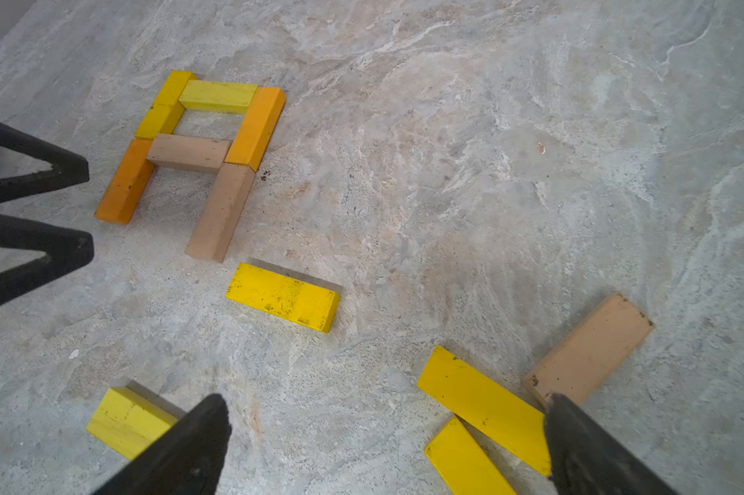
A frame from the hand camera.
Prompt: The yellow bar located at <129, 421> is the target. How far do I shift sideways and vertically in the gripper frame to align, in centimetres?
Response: left 19 cm, down 15 cm

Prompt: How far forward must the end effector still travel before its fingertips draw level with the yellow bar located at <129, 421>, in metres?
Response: 0.09 m

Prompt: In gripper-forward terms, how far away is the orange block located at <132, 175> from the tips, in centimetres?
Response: 26 cm

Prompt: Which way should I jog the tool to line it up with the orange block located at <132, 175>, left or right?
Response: left

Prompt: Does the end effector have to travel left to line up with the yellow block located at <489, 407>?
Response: no

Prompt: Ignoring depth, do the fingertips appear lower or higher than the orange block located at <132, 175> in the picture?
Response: lower

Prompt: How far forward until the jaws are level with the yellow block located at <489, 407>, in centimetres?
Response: 8 cm

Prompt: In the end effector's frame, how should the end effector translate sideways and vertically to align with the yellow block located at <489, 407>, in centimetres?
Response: right 7 cm, down 11 cm

